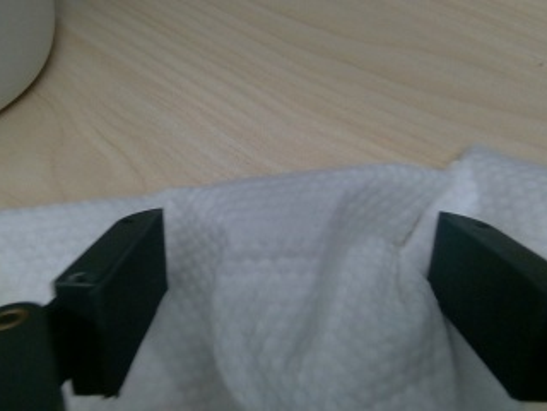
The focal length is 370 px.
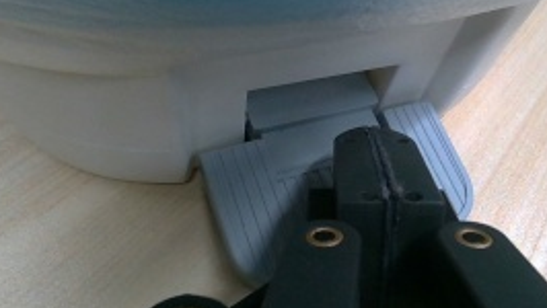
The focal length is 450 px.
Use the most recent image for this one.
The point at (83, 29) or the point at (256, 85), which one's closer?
The point at (83, 29) is closest.
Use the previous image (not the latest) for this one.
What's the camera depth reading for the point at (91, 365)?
Its depth is about 6.0cm.
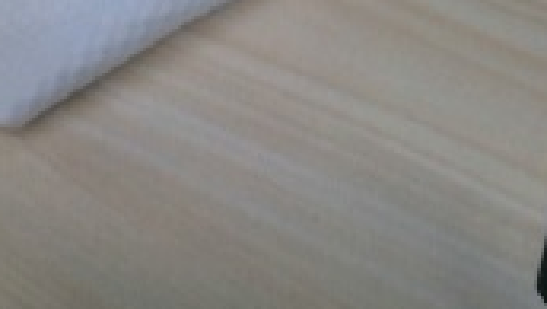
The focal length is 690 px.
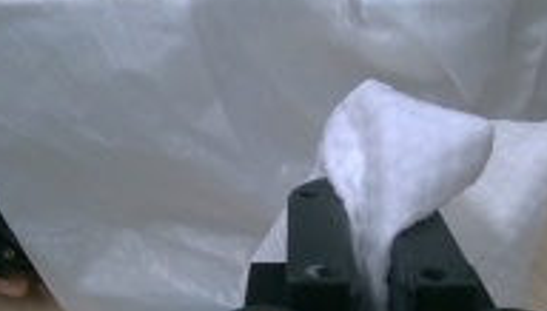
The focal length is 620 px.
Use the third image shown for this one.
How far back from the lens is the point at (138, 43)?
It's 14.9cm away.
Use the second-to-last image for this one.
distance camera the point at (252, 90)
About 15.4cm from the camera.
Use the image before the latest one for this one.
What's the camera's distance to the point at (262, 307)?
13.5cm, roughly.
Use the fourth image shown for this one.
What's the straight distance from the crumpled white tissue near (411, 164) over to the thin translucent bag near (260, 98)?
7.5cm
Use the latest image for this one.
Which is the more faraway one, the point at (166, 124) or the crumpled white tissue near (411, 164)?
The point at (166, 124) is the farther one.
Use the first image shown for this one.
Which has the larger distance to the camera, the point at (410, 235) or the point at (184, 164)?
It would be the point at (184, 164).
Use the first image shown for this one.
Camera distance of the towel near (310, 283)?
I'd say 8.6cm.
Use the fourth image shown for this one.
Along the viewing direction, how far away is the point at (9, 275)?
Around 37.1cm.
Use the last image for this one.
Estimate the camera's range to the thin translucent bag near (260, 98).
Roughly 16.7cm.
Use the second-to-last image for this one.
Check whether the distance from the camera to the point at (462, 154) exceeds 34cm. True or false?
false
